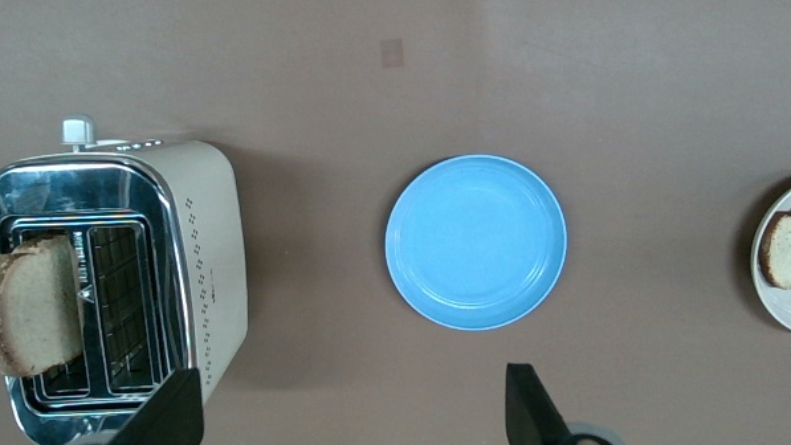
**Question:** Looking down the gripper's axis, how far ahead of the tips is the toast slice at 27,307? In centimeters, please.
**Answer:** 20.5 centimeters

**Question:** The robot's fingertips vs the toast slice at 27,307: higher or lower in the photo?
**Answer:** lower

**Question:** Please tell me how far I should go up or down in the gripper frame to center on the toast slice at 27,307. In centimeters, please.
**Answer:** 4.8 centimeters down

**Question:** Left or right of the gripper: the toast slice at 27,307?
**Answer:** left

